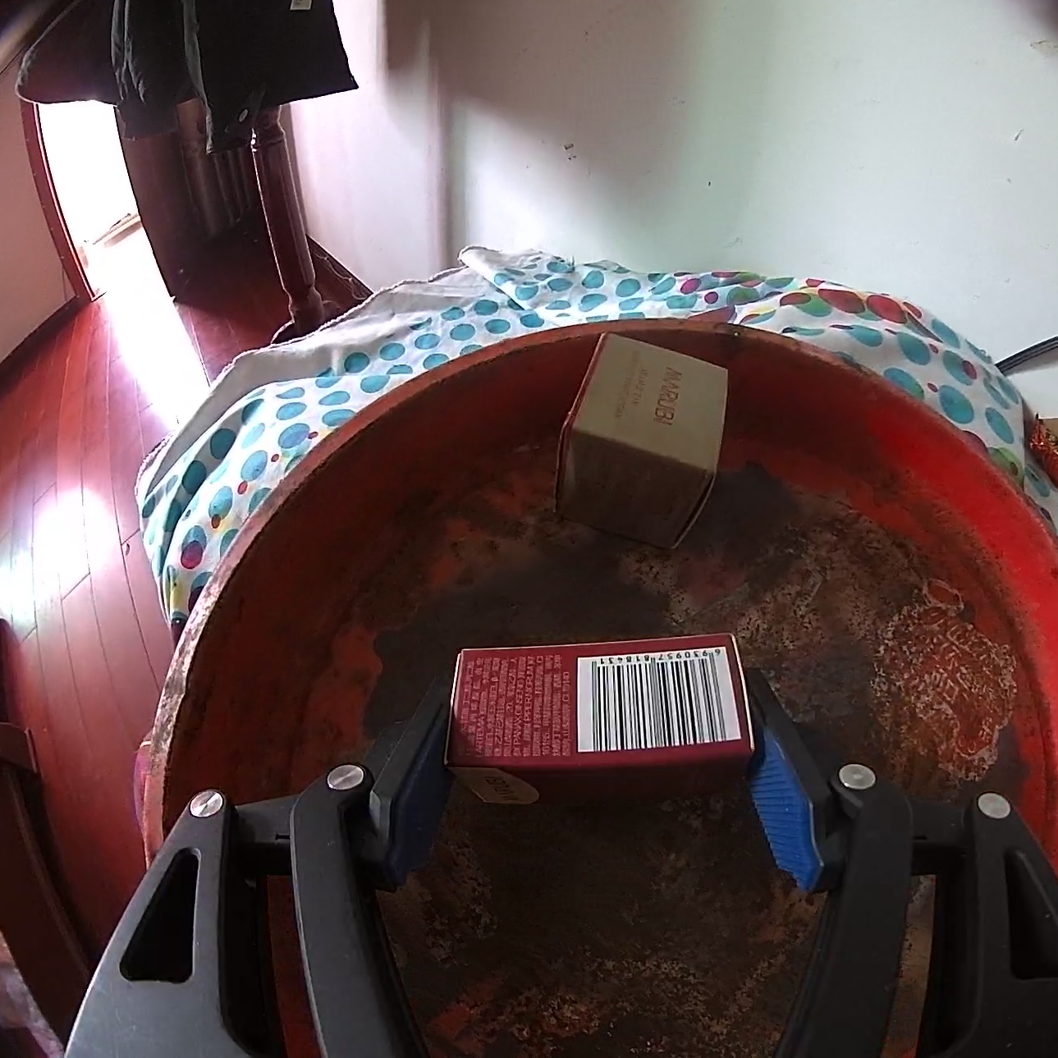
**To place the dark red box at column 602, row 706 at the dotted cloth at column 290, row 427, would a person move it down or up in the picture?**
up

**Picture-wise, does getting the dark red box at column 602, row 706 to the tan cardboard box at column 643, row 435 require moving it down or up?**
up

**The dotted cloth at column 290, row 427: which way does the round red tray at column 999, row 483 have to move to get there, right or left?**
left

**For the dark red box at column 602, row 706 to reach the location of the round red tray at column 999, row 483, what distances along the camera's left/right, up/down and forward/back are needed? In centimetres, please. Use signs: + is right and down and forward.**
[+17.0, -5.9, +6.7]

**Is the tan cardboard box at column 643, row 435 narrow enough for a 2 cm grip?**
Nope

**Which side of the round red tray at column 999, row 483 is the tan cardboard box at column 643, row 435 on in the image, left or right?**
left

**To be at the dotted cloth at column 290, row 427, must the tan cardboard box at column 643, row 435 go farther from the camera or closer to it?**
farther

